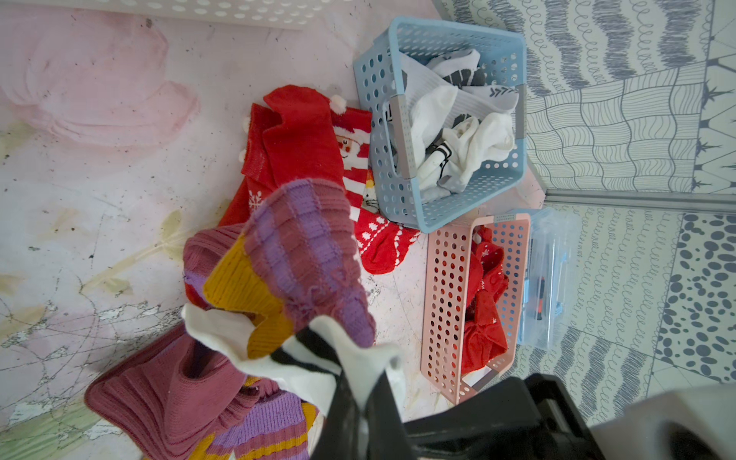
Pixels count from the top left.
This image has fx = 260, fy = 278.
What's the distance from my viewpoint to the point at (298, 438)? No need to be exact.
The camera is 30 centimeters from the point at (298, 438).
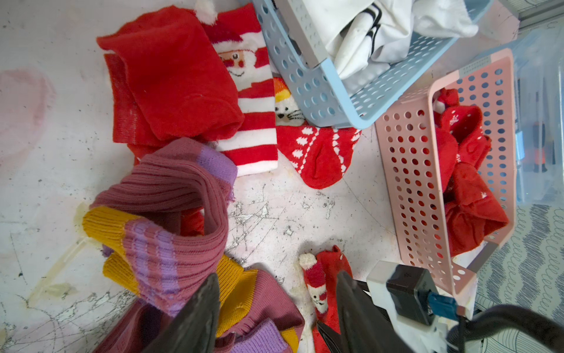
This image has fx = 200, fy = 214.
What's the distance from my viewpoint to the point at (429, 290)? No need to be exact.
The camera is 18 centimeters from the point at (429, 290).
